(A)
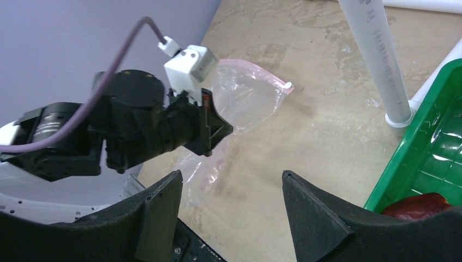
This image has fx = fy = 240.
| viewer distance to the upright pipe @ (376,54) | 7.9 inches. |
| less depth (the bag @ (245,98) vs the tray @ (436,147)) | The tray. |
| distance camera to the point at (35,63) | 22.6 inches. |
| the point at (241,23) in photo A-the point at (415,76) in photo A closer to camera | The point at (415,76) in photo A. |
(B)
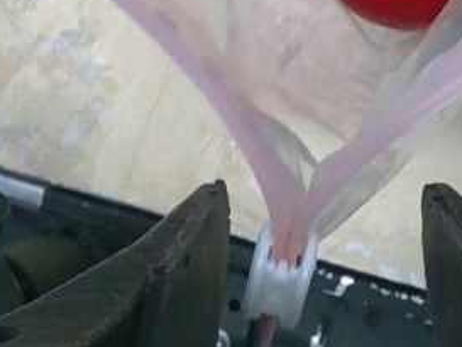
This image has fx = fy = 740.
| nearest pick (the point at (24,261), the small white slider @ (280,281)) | The small white slider @ (280,281). |
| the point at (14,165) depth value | 16.7 inches. |
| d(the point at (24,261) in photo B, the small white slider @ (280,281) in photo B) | 9.9 inches. |
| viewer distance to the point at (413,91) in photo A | 13.8 inches. |
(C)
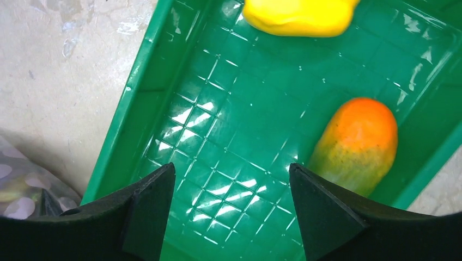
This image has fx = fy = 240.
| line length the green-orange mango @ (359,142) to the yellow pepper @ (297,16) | 4.2 inches. |
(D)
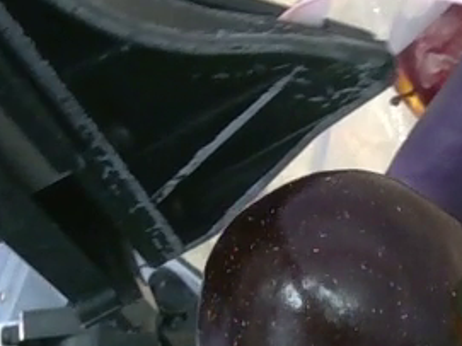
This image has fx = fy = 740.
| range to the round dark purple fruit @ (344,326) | 4.7 inches. |
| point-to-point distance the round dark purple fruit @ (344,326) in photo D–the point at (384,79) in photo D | 4.1 inches. |
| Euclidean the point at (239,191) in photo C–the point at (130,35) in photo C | 8.1 inches. |
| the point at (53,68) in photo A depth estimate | 23.7 inches. |
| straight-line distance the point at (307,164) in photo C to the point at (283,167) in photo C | 1.0 inches. |
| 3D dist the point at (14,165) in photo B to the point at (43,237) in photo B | 2.2 inches. |
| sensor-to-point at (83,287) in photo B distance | 4.1 inches. |
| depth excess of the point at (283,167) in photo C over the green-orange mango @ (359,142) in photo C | 2.6 inches. |
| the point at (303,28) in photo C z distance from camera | 6.8 inches. |
